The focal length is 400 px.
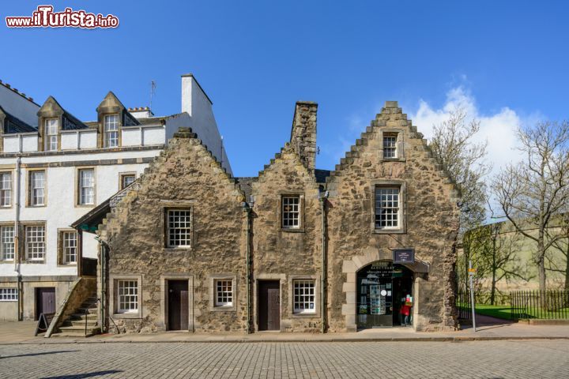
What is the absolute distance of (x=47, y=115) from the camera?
24.2 m

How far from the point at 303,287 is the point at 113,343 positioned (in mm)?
8001

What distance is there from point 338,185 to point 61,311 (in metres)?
13.3

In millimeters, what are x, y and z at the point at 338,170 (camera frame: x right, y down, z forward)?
(2439, -872, 18125)

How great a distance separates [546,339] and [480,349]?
4063 millimetres

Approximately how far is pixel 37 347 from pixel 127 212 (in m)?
6.11

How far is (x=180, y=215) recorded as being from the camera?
18.2 meters

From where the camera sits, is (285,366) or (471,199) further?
(471,199)

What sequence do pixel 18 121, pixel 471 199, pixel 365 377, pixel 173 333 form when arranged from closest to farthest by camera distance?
pixel 365 377, pixel 173 333, pixel 18 121, pixel 471 199

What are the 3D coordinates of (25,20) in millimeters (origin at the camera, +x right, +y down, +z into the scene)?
(-12784, -8373, 19875)

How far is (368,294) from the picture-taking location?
18.3 m

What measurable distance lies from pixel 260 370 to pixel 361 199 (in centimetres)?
934

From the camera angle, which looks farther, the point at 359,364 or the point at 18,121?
the point at 18,121

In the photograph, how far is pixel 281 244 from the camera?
58.1 feet

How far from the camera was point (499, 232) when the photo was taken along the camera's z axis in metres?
33.0

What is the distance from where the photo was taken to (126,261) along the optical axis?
58.4 ft

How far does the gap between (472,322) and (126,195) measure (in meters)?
16.9

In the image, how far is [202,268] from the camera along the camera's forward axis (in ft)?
58.1

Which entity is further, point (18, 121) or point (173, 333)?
point (18, 121)

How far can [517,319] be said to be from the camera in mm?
20531

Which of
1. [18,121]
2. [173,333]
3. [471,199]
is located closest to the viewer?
[173,333]

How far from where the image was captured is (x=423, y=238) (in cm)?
1786

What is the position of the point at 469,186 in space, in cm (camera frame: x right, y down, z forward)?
(1453, -22, 3155)
